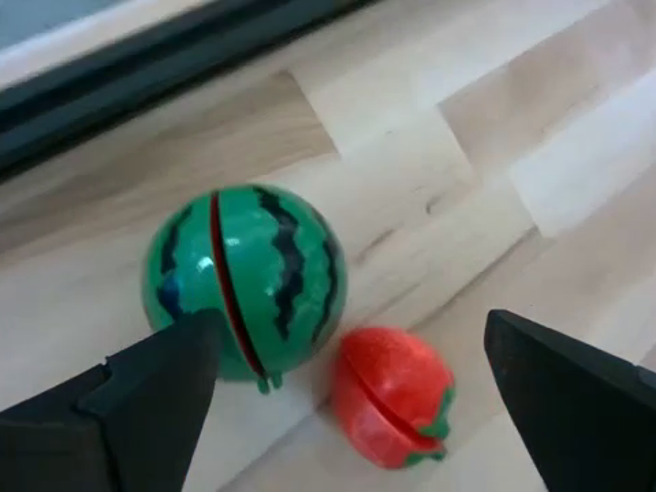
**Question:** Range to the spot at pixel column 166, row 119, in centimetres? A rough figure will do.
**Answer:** It's roughly 17 centimetres from the lens.

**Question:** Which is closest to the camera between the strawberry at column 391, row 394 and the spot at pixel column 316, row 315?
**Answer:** Going with the spot at pixel column 316, row 315.

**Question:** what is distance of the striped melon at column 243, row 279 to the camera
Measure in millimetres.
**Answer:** Maybe 114 millimetres.

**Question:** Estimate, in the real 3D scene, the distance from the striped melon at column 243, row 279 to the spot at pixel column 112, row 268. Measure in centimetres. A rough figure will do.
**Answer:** My estimate is 7 centimetres.

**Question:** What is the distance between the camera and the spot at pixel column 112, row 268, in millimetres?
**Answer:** Its depth is about 158 millimetres.

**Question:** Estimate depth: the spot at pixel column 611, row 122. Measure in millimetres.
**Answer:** Depth: 238 millimetres.

